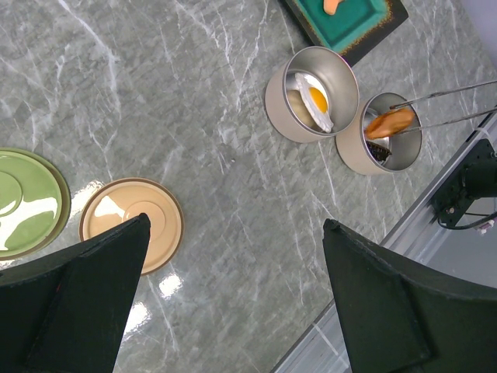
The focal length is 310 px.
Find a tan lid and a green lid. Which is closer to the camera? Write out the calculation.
Tan lid: at (123, 198), depth ≈ 34.5 cm
Green lid: at (29, 190), depth ≈ 31.0 cm
Depths: 31.0 < 34.5
Answer: green lid
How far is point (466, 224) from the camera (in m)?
0.567
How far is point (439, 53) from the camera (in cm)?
56.7
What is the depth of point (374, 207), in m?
0.490
